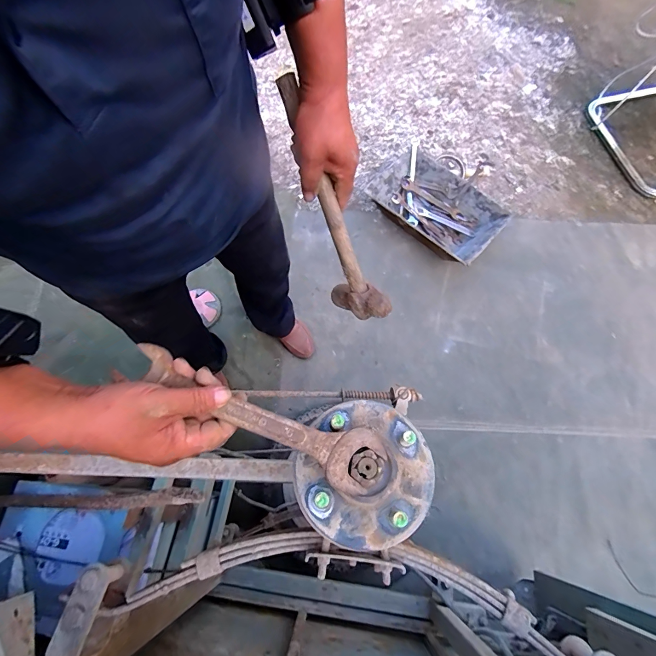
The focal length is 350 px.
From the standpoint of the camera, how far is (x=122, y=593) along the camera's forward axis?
0.414 m

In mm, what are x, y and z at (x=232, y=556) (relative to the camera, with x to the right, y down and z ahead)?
(-107, 257, 388)

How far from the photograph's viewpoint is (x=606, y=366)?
1163 mm

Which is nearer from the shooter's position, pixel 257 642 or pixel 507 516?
pixel 257 642

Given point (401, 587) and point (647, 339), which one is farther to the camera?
point (647, 339)

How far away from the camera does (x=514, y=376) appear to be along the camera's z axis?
1166 mm

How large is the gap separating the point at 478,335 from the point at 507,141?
94.6 cm

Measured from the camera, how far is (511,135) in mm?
1533

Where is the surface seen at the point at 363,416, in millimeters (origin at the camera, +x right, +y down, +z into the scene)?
(37, 92, 362)

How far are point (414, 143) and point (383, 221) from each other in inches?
17.65

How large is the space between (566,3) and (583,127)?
2.625ft

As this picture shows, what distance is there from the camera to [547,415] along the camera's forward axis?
3.666 feet

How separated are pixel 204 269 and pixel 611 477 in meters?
1.508

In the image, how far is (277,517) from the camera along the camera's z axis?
0.888 m

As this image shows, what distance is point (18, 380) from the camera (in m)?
0.265

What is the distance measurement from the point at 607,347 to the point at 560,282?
274 mm

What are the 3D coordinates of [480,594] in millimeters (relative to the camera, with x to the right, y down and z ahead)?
(162, 284, 367)

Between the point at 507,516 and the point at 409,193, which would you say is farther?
the point at 409,193

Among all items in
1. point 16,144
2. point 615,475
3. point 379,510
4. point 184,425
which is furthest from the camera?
point 615,475

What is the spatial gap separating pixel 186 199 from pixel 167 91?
0.117 meters

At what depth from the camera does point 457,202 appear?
1.362m

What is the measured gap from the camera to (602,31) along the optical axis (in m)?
1.761

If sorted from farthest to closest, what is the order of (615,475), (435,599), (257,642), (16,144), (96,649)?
(615,475) → (435,599) → (257,642) → (96,649) → (16,144)
